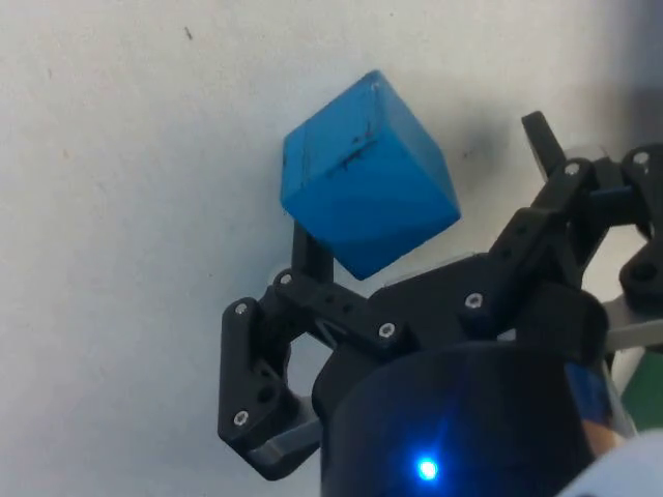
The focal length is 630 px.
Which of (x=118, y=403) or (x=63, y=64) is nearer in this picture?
(x=63, y=64)

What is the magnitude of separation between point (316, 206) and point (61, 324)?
0.18 meters

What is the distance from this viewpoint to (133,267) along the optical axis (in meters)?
0.31

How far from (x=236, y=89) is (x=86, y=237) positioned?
106 millimetres

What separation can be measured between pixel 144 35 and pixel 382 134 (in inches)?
3.97

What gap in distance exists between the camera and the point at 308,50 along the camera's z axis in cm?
24.2

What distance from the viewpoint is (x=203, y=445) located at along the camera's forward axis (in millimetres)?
400

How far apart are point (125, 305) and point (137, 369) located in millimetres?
48

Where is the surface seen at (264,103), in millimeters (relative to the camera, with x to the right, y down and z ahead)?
(-28, -64, 256)

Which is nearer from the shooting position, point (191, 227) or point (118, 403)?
point (191, 227)

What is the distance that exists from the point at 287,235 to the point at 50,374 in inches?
6.57

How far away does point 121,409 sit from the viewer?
37.6 centimetres

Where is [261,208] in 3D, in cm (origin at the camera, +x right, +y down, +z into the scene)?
(-3.3, -2.3, 28.8)

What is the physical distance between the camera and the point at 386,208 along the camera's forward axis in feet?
0.75

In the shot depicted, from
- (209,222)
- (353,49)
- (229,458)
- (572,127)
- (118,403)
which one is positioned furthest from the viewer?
(229,458)

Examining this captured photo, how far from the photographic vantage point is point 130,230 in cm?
29.5

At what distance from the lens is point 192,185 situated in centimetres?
28.0

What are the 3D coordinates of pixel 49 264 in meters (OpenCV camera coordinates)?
(-0.137, 0.002, 0.307)

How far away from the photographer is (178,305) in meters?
0.33

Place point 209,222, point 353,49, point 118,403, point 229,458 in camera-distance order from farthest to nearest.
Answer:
point 229,458
point 118,403
point 209,222
point 353,49

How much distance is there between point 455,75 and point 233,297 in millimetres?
154

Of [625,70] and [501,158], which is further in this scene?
[501,158]

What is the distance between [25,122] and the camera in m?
0.26
